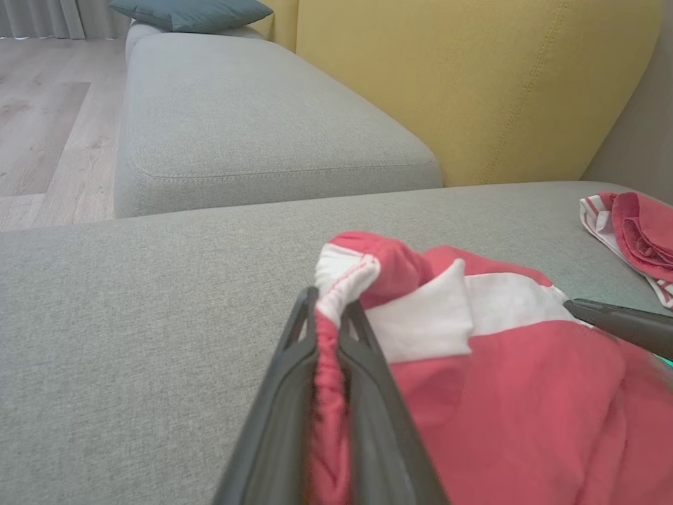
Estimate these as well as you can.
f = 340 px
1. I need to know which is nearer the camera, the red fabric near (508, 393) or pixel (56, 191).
red fabric near (508, 393)
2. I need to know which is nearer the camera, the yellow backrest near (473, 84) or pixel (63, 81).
yellow backrest near (473, 84)
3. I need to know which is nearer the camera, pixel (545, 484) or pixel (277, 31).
pixel (545, 484)
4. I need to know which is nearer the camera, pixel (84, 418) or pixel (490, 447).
pixel (490, 447)
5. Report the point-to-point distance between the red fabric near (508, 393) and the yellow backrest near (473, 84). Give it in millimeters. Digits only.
614
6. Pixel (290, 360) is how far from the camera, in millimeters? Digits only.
73
